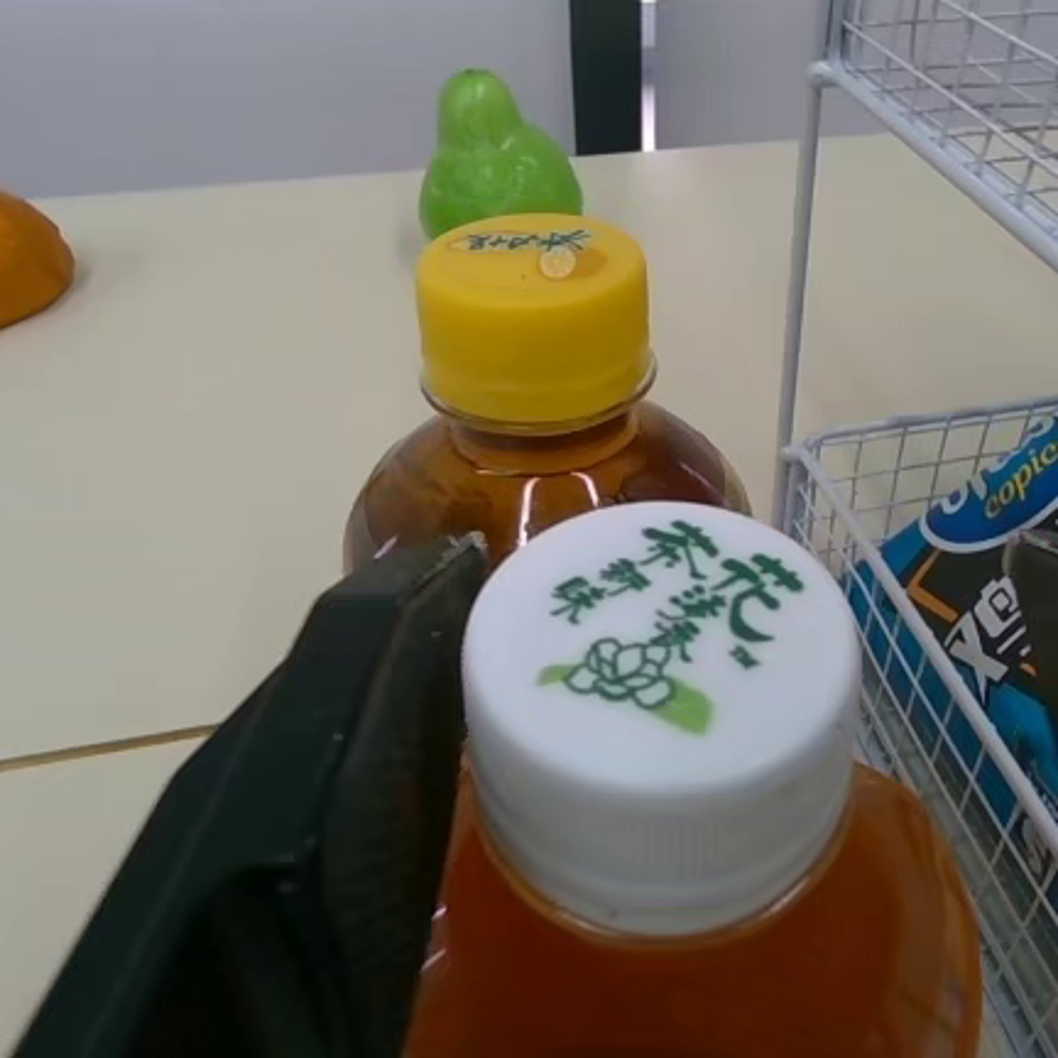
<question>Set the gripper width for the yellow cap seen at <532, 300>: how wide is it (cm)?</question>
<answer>2.8cm.</answer>
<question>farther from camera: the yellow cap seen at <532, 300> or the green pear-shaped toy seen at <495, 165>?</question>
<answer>The green pear-shaped toy.</answer>
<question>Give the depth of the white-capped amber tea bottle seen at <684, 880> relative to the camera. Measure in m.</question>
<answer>0.064m.</answer>
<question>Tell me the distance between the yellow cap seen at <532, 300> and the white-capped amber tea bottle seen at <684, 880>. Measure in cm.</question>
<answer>7.0cm.</answer>
